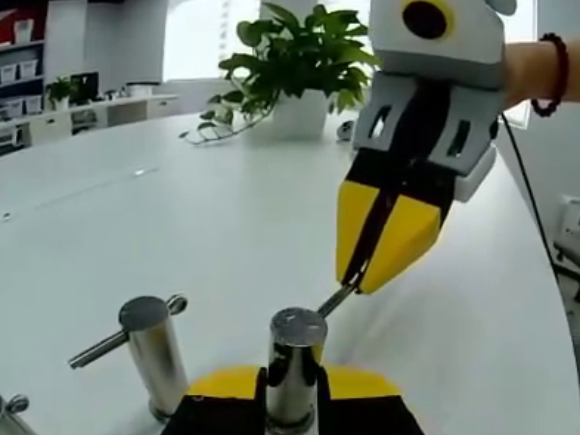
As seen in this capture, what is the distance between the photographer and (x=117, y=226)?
0.942ft

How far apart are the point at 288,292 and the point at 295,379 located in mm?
116

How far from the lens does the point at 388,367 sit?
0.158m

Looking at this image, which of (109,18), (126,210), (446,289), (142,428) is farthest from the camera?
(109,18)

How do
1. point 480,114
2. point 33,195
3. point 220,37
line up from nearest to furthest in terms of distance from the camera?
1. point 480,114
2. point 33,195
3. point 220,37

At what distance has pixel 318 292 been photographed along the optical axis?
0.221 m

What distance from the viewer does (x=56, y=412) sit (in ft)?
0.333

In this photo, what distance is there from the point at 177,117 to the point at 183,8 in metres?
3.409

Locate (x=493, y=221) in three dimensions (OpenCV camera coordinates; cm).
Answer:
(29.3, 0.4, 38.1)

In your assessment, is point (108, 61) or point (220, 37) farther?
point (108, 61)

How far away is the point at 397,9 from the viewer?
123mm

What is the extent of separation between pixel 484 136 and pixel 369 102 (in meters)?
0.069

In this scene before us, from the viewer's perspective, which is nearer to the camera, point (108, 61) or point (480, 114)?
point (480, 114)

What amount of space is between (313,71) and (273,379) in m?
0.706

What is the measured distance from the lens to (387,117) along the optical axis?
15.7 centimetres

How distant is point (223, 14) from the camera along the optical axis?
9.783 feet

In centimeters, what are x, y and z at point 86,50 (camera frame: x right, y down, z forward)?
(-338.3, -284.0, 384.7)

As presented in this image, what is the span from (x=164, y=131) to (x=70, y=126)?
7.521 feet

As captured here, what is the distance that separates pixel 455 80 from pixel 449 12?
0.144 feet

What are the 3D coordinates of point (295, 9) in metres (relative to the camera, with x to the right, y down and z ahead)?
(0.060, -1.901, 2.389)

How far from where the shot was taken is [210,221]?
12.25 inches

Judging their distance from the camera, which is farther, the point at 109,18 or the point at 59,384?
the point at 109,18

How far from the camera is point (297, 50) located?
65.9cm
